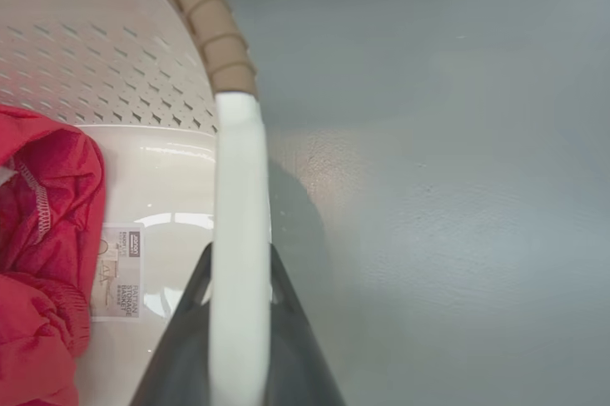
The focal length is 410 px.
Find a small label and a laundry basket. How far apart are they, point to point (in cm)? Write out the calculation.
Small label: pixel (118, 271), depth ≈ 23.2 cm
Laundry basket: pixel (48, 12), depth ≈ 15.4 cm
Gap in the image plane ≈ 10.5 cm
Depth gap = 23.2 − 15.4 = 7.8 cm
Straight-line distance = √(gap in the image plane² + depth gap²) = √(10.5² + 7.8²) = 13.1 cm
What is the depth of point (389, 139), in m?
0.22
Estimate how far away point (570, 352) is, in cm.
18.9
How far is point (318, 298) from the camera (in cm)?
22.0
